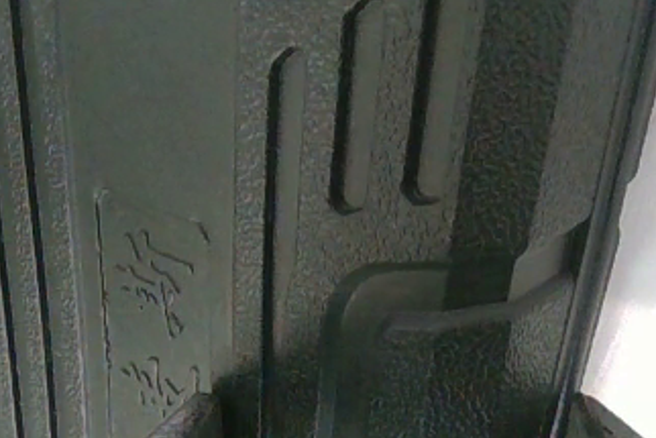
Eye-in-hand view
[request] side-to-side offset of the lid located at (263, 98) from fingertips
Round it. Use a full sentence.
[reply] The arm's lateral step to align the jaws with the lid located at (263, 98) is 2 centimeters to the left.
